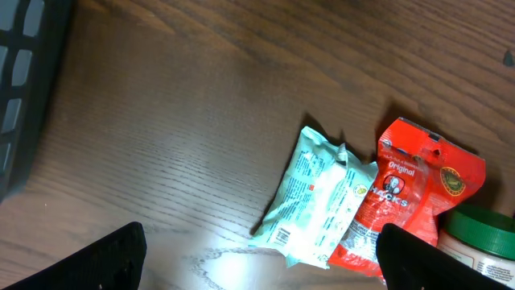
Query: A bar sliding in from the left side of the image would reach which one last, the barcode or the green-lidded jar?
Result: the green-lidded jar
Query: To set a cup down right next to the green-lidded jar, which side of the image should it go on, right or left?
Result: right
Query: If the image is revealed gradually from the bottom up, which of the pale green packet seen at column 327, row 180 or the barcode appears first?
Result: the barcode
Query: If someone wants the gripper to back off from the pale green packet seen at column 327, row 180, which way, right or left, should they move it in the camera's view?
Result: left
